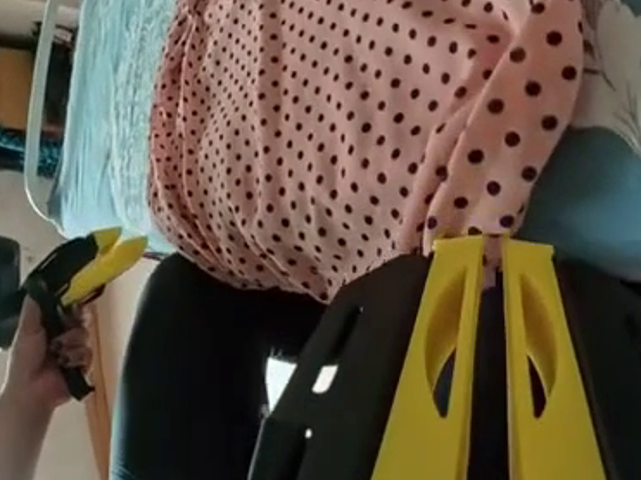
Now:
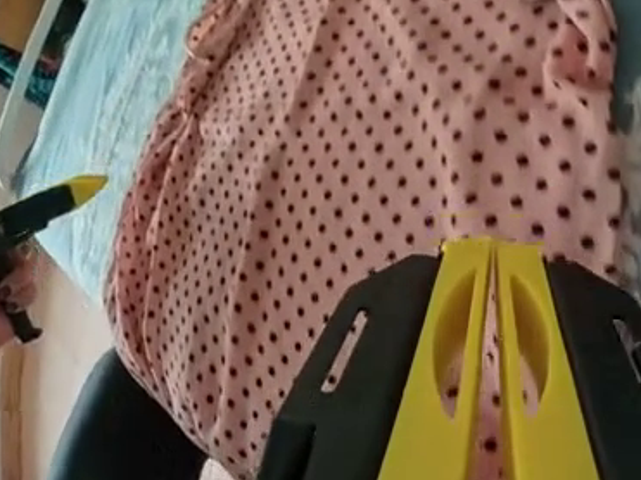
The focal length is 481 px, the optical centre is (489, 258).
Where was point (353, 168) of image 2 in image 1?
out of view
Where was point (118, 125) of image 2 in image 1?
[133, 82]
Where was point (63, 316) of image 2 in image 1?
hidden
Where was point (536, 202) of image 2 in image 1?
out of view
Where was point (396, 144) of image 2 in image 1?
out of view
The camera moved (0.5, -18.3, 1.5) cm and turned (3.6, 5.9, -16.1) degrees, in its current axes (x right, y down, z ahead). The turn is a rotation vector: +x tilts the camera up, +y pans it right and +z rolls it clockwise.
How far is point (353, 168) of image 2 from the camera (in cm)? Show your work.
In image 1: out of view, so can't triangulate
Estimated depth ≈ 29.0 cm
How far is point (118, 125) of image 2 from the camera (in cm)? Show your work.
In image 1: (133, 82)
Lens distortion: too large to triangulate
Estimated depth ≈ 50.8 cm
